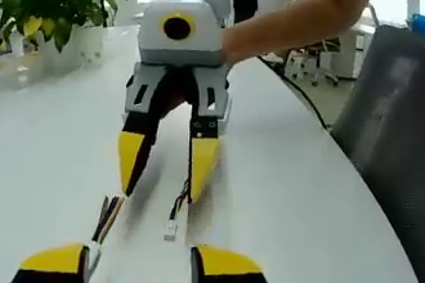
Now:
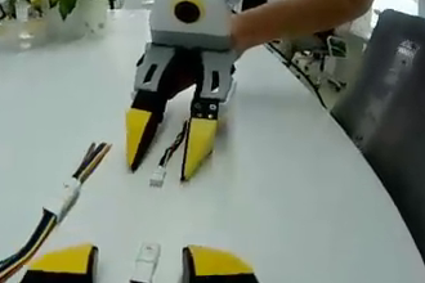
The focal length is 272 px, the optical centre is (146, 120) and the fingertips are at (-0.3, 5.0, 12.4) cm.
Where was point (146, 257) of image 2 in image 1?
out of view
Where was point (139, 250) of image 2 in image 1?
out of view
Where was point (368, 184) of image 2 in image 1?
[366, 204]
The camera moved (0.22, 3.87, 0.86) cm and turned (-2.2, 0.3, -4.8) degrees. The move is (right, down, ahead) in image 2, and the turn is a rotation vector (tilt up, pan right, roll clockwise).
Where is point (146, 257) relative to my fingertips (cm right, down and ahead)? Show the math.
Match in image 1: out of view, so can't triangulate
Depth ≈ 13.1 cm
Right of the camera ≈ 0.0 cm
Down from the camera ≈ 7.3 cm
From the fingertips = (right, down, depth) − fingertips = (0.0, 7.3, 13.1) − (-0.3, 5.0, 12.4) = (0.3, 2.3, 0.7) cm
Is that point where the fingertips would close? no
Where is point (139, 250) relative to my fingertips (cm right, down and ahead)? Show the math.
Match in image 1: out of view, so can't triangulate
Depth ≈ 13.8 cm
Right of the camera ≈ -0.4 cm
Down from the camera ≈ 7.2 cm
From the fingertips = (right, down, depth) − fingertips = (-0.4, 7.2, 13.8) − (-0.3, 5.0, 12.4) = (-0.1, 2.2, 1.4) cm
Is that point where the fingertips would close? no
